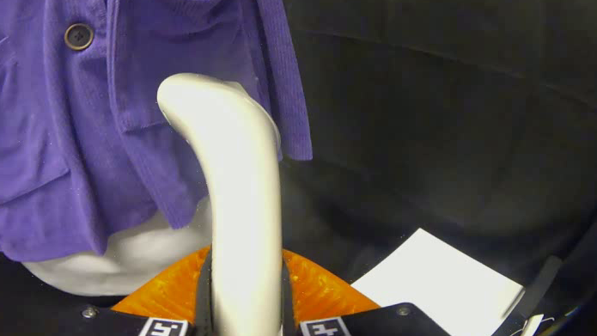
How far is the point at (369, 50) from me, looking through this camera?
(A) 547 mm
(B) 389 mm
(A)
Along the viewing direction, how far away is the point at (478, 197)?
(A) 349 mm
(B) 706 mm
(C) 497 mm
(C)
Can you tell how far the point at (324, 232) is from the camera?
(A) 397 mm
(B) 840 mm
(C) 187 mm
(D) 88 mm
(B)
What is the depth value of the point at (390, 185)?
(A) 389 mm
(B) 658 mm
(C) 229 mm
(B)
